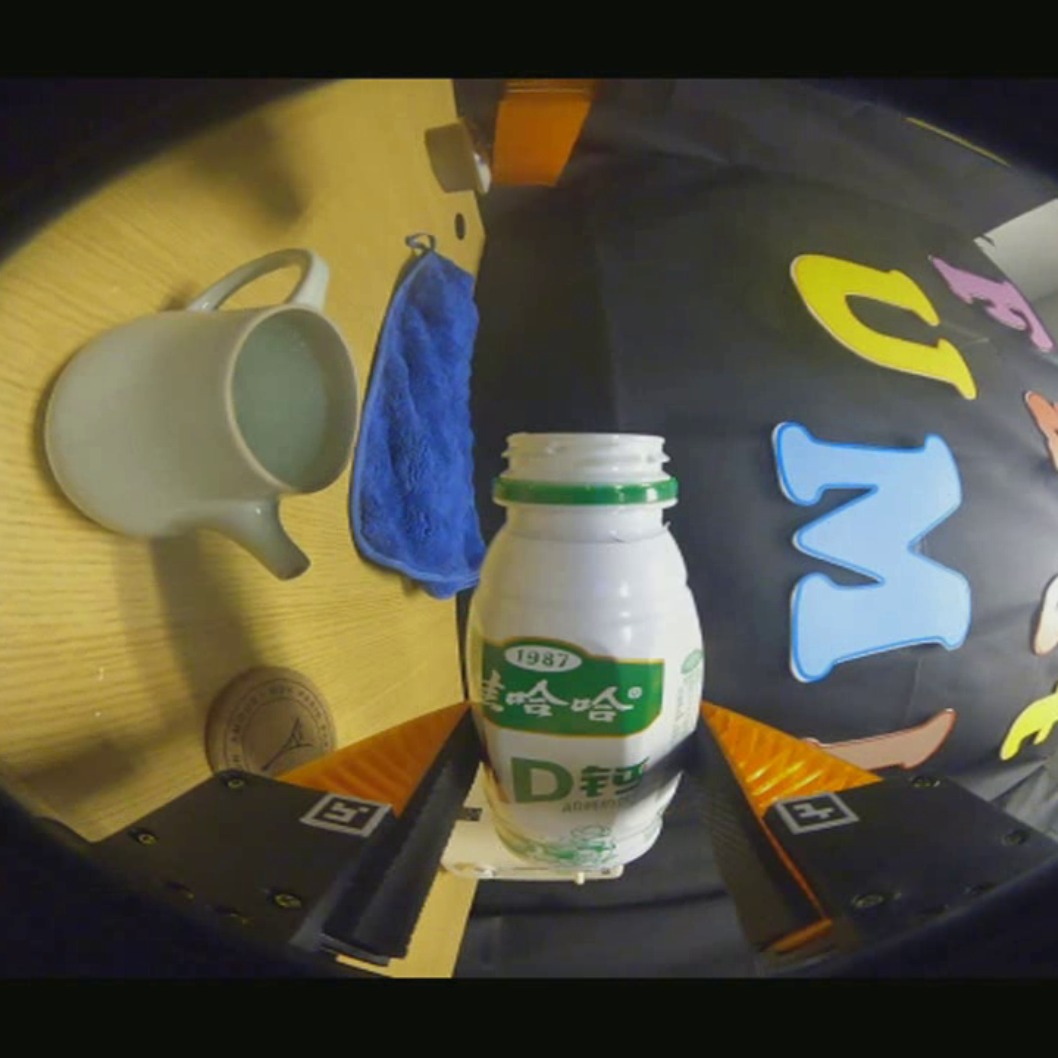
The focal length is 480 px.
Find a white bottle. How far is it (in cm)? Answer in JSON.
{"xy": [584, 656], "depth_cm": 9.8}
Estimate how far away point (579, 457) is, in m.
0.097
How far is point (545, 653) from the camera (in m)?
0.100
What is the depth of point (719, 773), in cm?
10.4
